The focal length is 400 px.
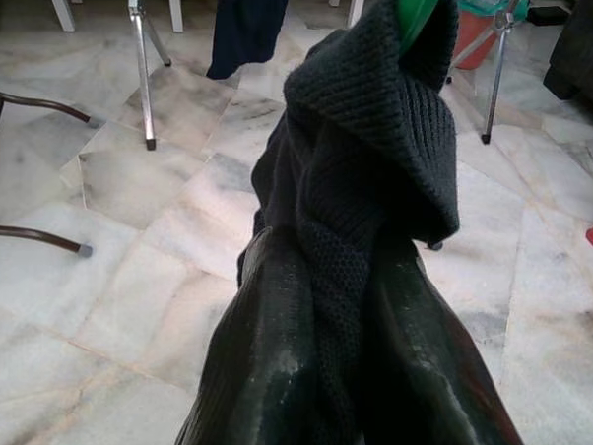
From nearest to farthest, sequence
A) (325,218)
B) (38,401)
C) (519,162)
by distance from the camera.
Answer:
(325,218), (38,401), (519,162)

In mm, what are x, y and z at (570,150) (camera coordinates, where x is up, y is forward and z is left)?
(249, 1343, -945)

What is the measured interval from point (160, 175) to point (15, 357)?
51.4 cm

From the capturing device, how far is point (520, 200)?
1.162 m

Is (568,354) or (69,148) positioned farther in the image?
(69,148)

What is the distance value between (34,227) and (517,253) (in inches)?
46.90

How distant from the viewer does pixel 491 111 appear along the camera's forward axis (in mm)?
1273

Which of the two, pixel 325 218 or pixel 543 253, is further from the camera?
pixel 543 253

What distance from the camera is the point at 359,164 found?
64 millimetres

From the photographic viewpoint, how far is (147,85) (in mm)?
1061

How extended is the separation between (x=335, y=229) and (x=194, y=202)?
98.6 cm

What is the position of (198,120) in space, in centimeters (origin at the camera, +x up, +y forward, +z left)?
(31.4, 121.9, 30.0)

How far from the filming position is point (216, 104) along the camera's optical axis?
4.197 feet

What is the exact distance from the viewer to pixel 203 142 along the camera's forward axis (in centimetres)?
115.8

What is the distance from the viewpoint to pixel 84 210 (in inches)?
37.61

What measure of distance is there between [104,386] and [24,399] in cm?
13.4

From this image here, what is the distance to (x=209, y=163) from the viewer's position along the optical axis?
110.5 cm

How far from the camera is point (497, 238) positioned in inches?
41.73

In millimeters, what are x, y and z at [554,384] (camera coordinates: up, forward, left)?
(-352, 855, -559)

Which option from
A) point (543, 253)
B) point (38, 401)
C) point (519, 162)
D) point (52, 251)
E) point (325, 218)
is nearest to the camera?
point (325, 218)

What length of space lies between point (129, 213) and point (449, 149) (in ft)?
3.265

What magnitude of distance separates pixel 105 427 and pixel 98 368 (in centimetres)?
10.7
